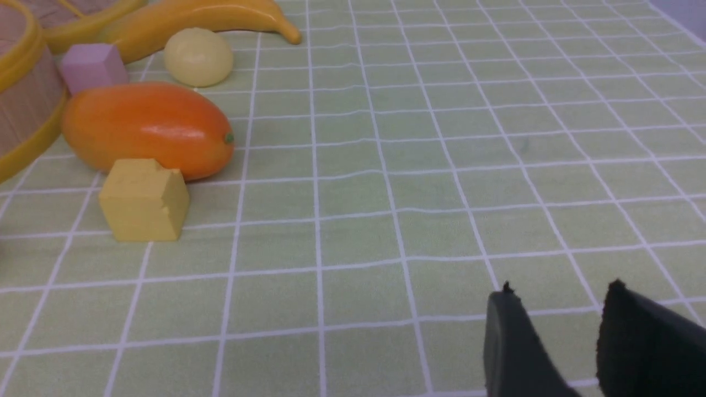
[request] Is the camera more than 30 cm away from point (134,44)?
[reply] Yes
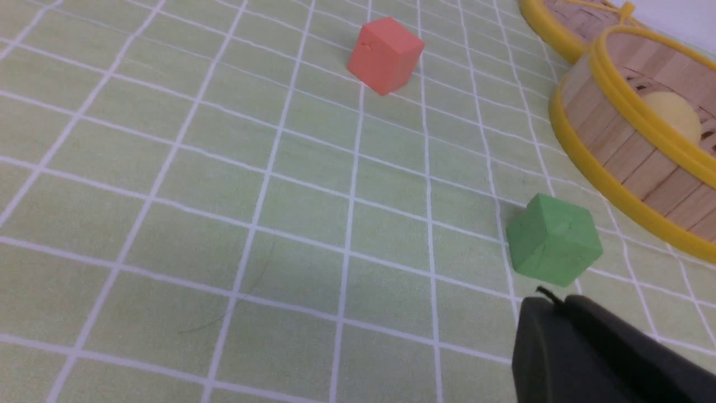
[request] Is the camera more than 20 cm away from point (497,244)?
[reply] Yes
